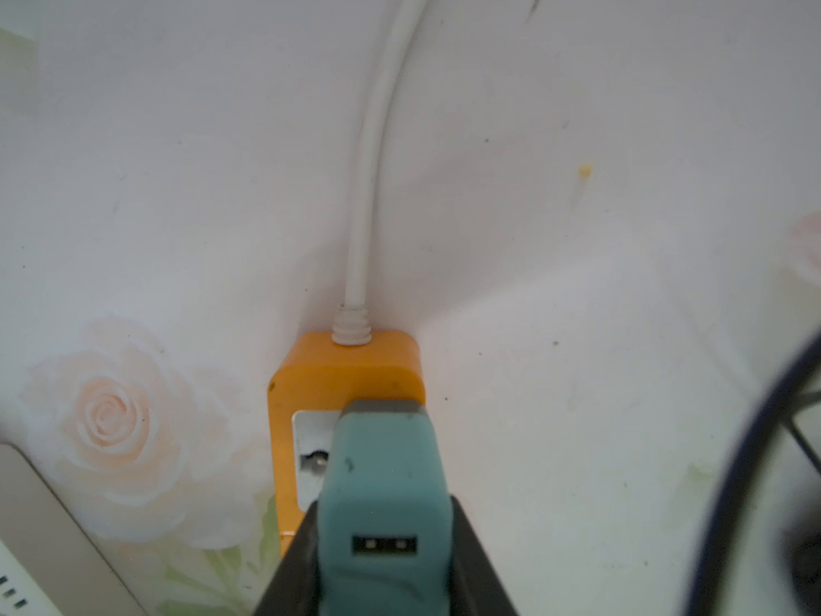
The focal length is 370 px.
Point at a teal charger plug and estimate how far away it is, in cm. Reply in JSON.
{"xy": [386, 518], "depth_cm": 7.4}
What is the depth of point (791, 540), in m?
0.14
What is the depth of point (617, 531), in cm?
15.4
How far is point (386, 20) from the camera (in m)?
0.12
